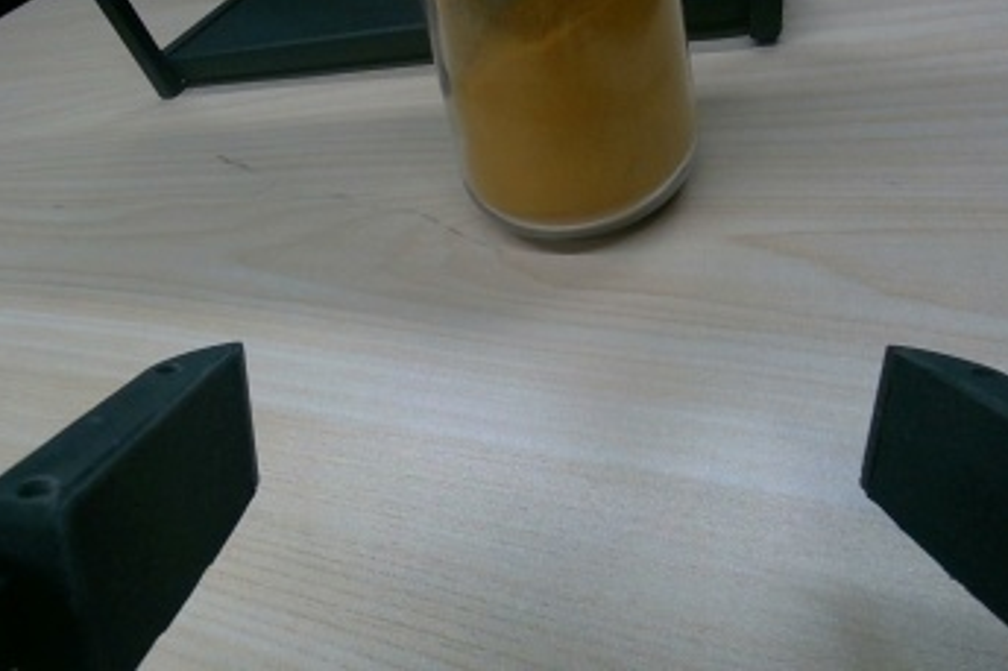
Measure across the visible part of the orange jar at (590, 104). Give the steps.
Actual size ≈ 9.4 cm
Opposite edges: (446, 104), (693, 104)
Size in pixels = 693 - 446 = 247 px
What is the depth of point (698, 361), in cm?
20.6
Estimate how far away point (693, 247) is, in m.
0.242
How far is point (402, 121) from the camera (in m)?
0.360
